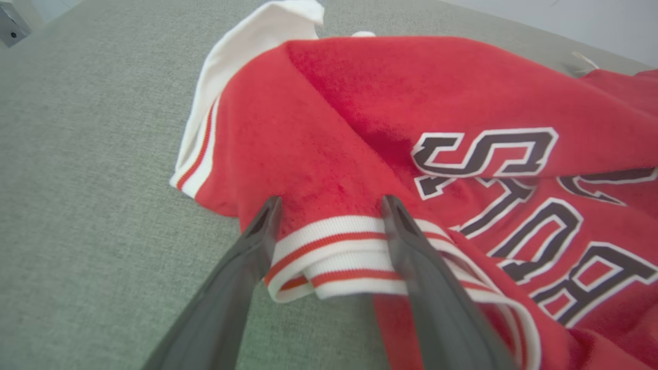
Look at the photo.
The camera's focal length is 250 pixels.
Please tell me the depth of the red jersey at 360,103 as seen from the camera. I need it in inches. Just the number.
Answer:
4.6
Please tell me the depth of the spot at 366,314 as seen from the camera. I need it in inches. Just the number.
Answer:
4.3
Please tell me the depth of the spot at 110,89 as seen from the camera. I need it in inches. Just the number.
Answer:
5.9
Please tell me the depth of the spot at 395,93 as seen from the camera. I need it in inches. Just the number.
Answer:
4.5
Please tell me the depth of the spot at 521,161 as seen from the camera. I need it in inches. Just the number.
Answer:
4.7
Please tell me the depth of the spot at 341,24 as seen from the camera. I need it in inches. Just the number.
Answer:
8.2
